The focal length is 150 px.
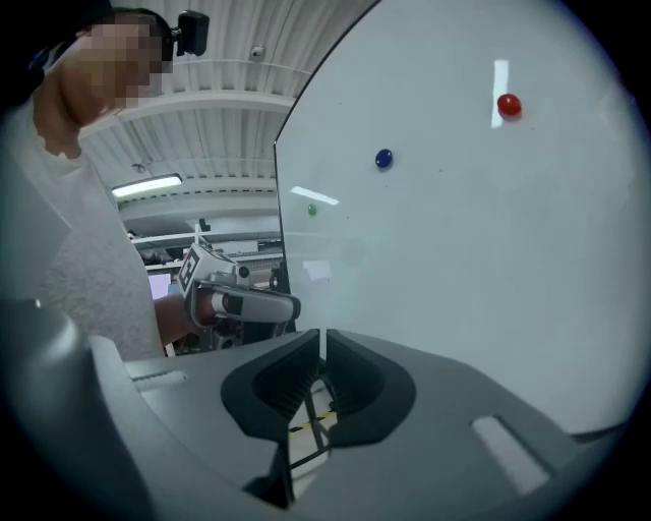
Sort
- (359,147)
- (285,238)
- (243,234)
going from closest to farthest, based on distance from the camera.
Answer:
(359,147), (285,238), (243,234)

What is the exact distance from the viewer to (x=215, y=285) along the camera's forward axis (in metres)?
0.169

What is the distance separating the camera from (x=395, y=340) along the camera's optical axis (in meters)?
0.220

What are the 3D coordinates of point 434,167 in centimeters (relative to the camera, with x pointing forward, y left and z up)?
(15.4, -13.9, 11.6)

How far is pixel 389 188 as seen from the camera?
0.213 m

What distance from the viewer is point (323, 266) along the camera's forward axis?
0.368 metres

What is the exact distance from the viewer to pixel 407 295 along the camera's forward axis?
8.01 inches

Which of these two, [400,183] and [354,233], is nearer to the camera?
[400,183]

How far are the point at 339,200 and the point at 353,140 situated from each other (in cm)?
12.5

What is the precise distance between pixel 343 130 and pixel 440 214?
0.881 ft

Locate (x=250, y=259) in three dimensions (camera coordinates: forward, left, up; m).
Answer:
(2.309, 1.192, -0.027)

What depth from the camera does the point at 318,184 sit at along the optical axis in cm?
36.0

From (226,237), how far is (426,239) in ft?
9.032

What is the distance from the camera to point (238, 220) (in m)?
3.799

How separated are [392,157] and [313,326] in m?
0.442

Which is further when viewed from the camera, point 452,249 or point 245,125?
point 245,125

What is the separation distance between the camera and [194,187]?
6.579 ft

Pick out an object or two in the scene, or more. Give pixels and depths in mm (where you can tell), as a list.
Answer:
- blue magnet (383,159): 205 mm
- red magnet (509,106)
